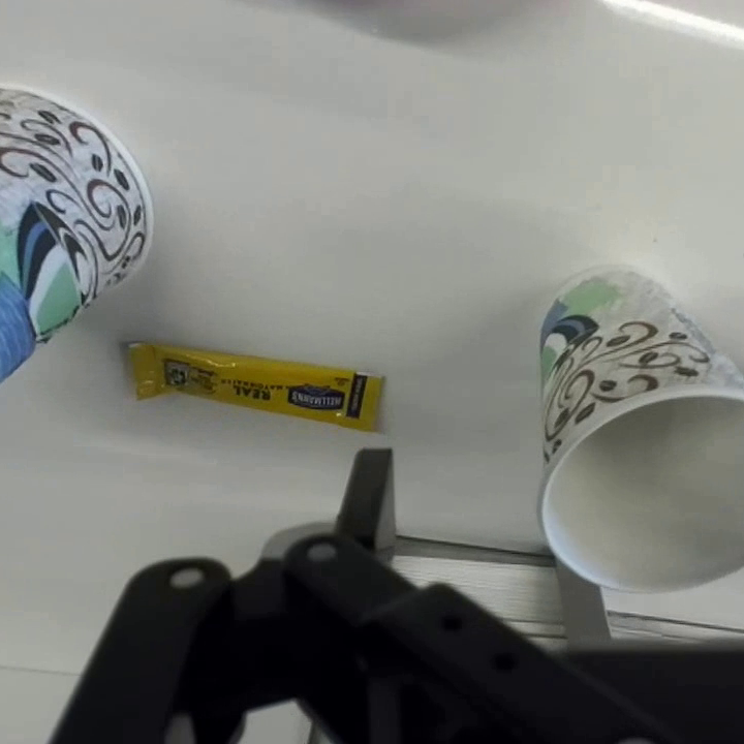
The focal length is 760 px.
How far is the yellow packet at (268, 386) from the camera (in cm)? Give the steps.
Physical span ≈ 11.3 cm
Opposite edges: (129, 367), (380, 403)
Span in pixels = sqrt((380 - 129)^2 + (403 - 367)^2) = 254 px
Distance = focal length * physical span / span in pixels = 760 * 11.3 / 254 = 33.8 cm
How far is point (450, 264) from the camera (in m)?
0.321
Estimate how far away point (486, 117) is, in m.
0.288
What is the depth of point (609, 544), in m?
0.269
